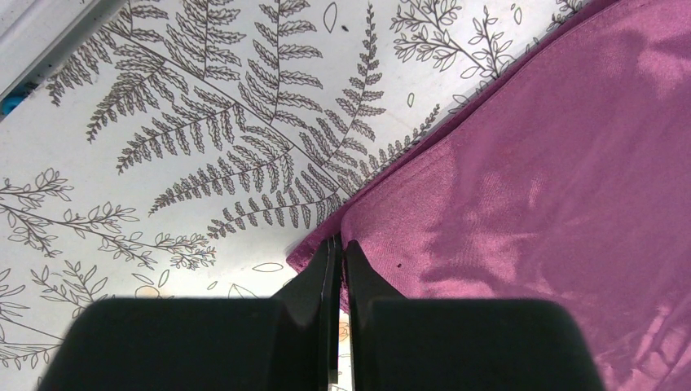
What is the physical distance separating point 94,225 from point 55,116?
0.039 metres

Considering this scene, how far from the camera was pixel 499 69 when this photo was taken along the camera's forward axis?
0.129 meters

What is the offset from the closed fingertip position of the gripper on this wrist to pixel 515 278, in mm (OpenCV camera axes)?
(89, 22, 31)

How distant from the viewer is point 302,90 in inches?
4.59

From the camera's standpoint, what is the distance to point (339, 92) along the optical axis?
0.119 meters

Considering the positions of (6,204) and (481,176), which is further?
(481,176)

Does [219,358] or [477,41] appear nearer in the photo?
[219,358]

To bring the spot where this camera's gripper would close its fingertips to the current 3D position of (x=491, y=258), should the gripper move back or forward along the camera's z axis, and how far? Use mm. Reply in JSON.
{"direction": "forward", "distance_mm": 20}

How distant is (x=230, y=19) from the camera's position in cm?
10.2

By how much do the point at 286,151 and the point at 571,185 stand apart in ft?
0.425

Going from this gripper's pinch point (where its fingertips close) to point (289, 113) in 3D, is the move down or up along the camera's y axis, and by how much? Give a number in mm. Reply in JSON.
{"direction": "up", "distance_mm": 48}

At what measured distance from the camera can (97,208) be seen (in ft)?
0.392

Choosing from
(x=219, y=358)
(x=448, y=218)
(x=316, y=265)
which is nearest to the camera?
(x=219, y=358)

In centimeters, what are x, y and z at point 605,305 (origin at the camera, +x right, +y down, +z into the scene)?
(15.6, 6.4, 20.9)

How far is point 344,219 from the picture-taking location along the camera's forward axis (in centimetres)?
14.4

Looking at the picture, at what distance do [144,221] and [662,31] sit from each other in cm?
20.7

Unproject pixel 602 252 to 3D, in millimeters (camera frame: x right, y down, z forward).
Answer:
(137, 28, 186)

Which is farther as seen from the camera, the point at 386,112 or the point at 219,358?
the point at 386,112

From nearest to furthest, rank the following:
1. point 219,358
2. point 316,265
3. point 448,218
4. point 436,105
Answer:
point 219,358 → point 316,265 → point 436,105 → point 448,218

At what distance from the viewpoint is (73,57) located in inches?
3.83

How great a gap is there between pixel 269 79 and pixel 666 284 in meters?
0.254

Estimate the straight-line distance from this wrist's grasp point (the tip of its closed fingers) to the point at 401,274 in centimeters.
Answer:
3.5

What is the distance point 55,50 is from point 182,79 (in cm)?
3.2

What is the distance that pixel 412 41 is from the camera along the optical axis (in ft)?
0.383

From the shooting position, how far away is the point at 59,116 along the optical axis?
10.3 cm

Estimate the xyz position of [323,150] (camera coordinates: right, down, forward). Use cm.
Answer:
(-0.9, -1.8, 12.9)
